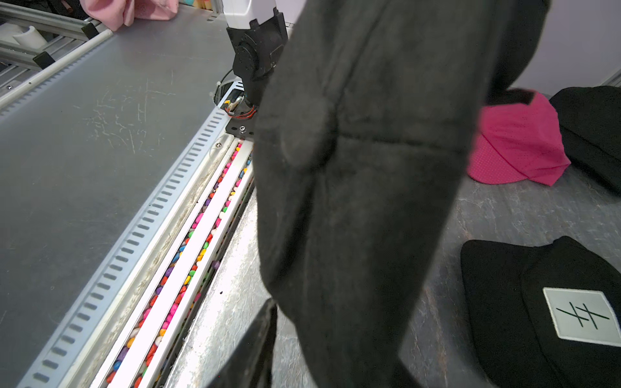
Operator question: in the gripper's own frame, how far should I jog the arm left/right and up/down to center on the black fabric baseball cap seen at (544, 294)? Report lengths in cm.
Right 27.4 centimetres; down 13.2 centimetres
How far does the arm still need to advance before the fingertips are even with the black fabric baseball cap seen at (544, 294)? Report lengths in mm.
118 millimetres
